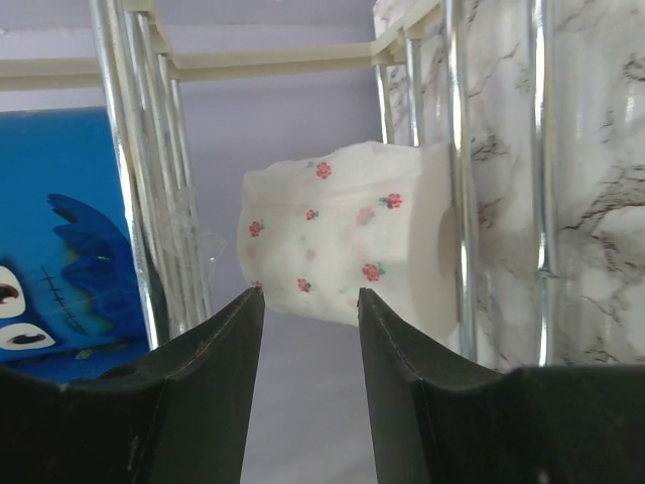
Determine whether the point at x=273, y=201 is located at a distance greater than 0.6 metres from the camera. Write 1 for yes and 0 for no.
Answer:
0
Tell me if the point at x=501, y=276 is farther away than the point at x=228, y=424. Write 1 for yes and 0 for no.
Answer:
1
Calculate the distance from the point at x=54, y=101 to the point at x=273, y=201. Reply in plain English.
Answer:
Approximately 0.26 metres.
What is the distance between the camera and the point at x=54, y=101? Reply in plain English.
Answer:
The point at x=54, y=101 sits about 0.34 metres away.
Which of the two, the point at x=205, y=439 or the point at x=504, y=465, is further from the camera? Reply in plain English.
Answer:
I'd go with the point at x=205, y=439.
